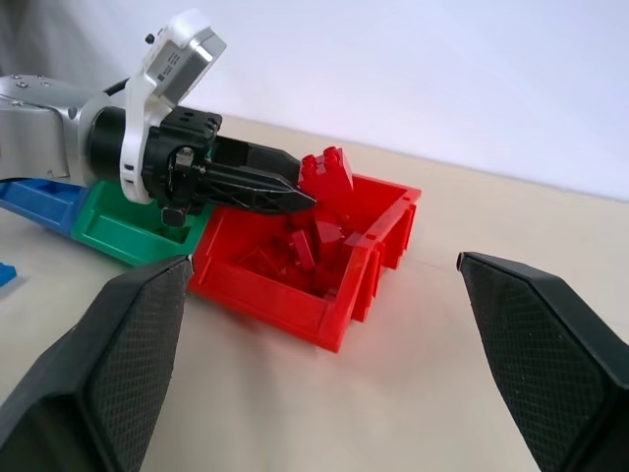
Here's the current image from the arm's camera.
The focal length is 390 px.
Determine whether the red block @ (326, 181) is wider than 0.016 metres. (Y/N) Y
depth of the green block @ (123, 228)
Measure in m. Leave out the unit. 0.306
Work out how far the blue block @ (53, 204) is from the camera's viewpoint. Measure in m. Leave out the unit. 0.322
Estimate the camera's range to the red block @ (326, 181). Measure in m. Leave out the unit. 0.252
